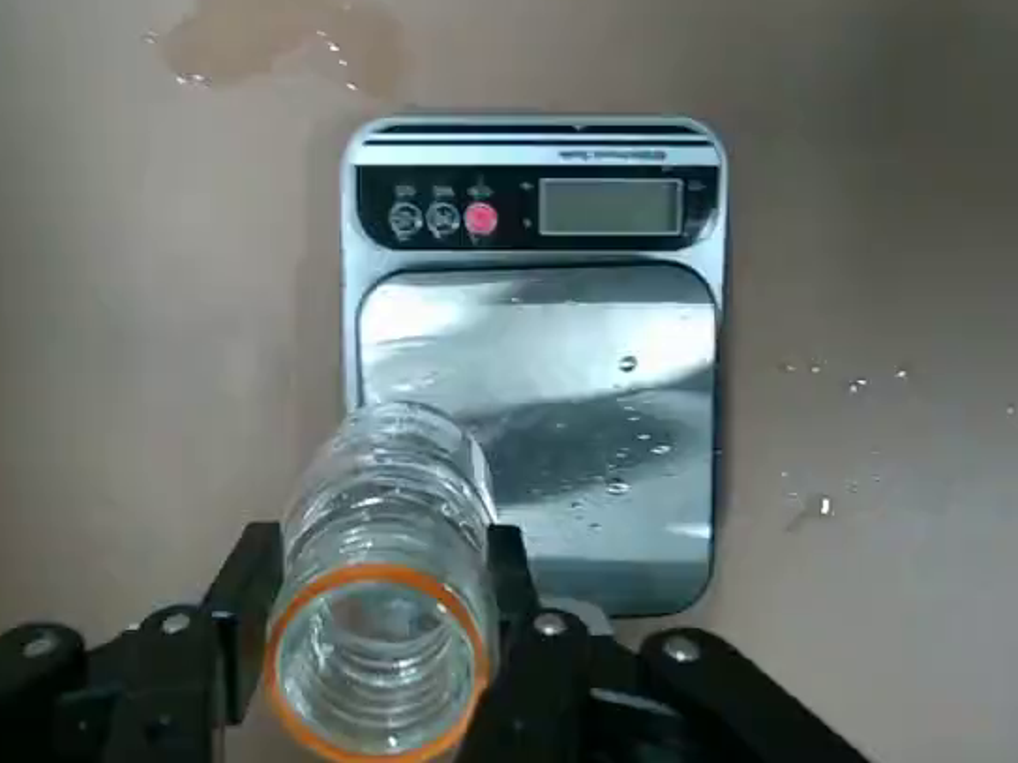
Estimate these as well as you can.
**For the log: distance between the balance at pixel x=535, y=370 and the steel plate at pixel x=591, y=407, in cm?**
2.6 centimeters

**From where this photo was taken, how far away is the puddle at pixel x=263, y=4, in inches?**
11.4 inches

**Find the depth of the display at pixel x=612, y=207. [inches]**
11.0 inches

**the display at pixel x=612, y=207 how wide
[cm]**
2.1 centimeters

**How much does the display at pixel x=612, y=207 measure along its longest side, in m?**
0.054 meters

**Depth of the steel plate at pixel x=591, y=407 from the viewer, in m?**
0.274 meters

